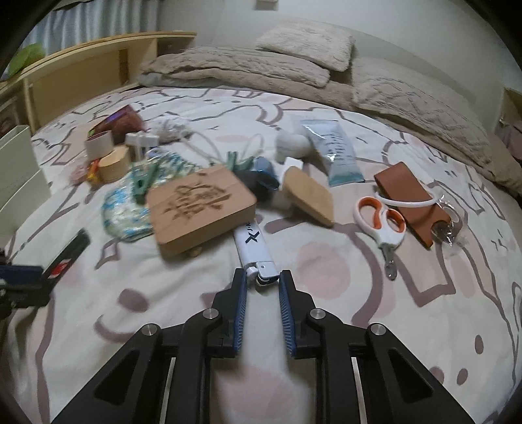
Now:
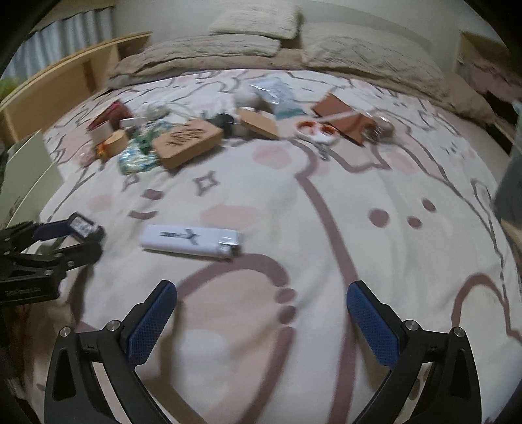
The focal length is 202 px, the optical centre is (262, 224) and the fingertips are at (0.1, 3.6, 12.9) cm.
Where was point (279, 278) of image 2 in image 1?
out of view
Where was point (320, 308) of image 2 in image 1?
out of view
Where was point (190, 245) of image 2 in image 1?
out of view
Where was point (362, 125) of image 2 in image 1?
[435, 221]
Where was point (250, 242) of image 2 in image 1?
out of view
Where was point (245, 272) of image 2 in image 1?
out of view
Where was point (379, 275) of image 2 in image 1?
out of view
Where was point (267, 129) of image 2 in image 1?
[320, 210]
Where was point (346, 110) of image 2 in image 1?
[420, 197]
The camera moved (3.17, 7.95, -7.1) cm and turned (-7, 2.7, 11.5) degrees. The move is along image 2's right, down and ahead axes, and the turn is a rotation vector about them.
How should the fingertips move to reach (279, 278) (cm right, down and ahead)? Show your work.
In image 1: out of view, so can't triangulate
Depth by eye ≈ 12.4 cm
Right of the camera = (x - centre x) × depth / focal length = (279 - 262) × 12.4 / 202 = 1.0 cm
Down from the camera = (y - centre y) × depth / focal length = (278 - 224) × 12.4 / 202 = 3.3 cm
Offset = (right, down, depth) - fingertips = (1.0, 3.3, 12.4) - (0.1, 3.6, 12.9) = (0.9, -0.3, -0.5) cm
Between the fingers? yes
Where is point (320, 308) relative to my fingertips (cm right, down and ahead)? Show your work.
In image 1: out of view, so can't triangulate
Depth by eye ≈ 11.1 cm
Right of the camera ≈ 3.5 cm
Down from the camera ≈ 5.1 cm
Offset = (right, down, depth) - fingertips = (3.5, 5.1, 11.1) - (0.1, 3.6, 12.9) = (3.4, 1.5, -1.8) cm
Between the fingers? maybe
